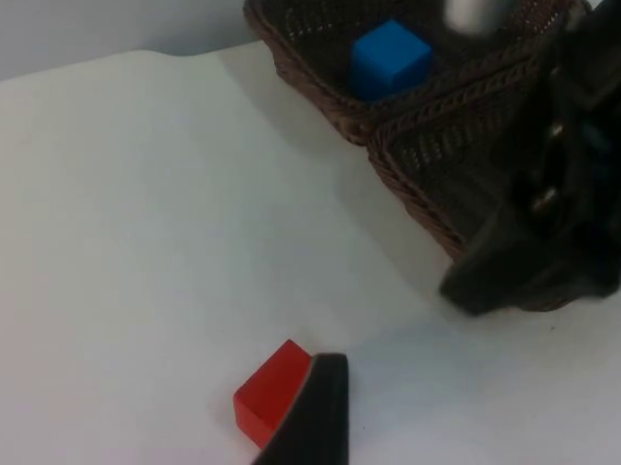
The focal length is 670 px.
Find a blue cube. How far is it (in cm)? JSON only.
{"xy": [392, 60], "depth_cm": 57.1}
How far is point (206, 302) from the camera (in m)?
0.49
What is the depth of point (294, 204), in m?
0.55
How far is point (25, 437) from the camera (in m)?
0.42
